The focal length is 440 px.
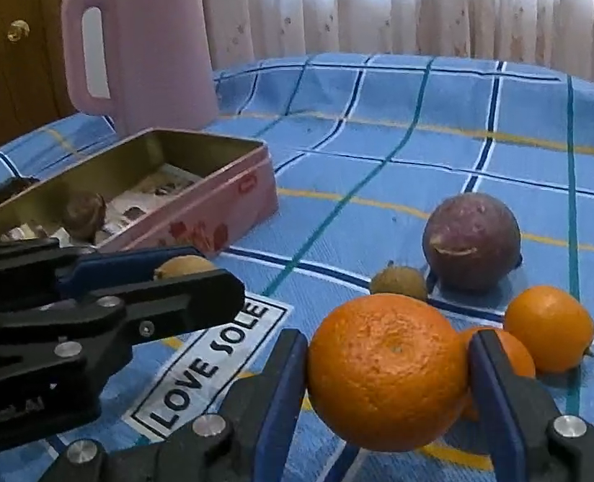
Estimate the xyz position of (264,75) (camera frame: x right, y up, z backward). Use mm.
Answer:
(-49, 215, -553)

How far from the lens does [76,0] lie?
401 mm

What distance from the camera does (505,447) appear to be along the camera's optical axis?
0.242 feet

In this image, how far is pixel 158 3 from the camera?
0.436 m

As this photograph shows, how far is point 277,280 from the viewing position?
0.798 ft

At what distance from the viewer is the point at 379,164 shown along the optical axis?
0.360m

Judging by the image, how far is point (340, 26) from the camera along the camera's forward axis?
1238 millimetres

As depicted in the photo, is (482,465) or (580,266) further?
(580,266)

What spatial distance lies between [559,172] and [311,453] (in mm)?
296

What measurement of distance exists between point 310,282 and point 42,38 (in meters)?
1.130

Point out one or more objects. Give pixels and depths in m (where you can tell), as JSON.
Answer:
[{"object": "pink jug", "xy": [141, 39], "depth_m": 0.453}, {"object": "purple passion fruit", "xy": [471, 241], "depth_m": 0.191}, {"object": "pink tin box", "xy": [207, 204], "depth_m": 0.262}, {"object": "small brown fruit", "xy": [397, 282]}]

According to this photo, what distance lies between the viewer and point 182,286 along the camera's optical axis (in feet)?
0.449

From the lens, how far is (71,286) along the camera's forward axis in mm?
148

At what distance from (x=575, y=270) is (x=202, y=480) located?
223mm

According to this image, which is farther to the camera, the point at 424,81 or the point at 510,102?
the point at 424,81

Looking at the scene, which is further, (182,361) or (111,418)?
(182,361)

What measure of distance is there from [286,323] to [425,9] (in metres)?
1.415

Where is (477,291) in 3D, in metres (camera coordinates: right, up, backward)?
(0.091, -0.026, -0.211)
